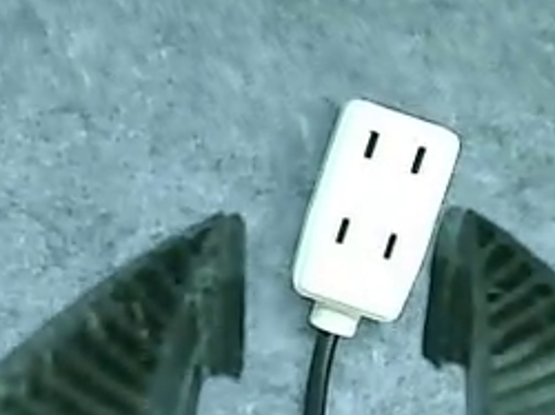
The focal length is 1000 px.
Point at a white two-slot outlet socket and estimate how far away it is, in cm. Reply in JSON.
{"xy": [387, 171], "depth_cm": 24.0}
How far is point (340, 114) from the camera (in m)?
0.260
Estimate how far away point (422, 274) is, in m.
0.257
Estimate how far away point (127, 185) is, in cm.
25.8
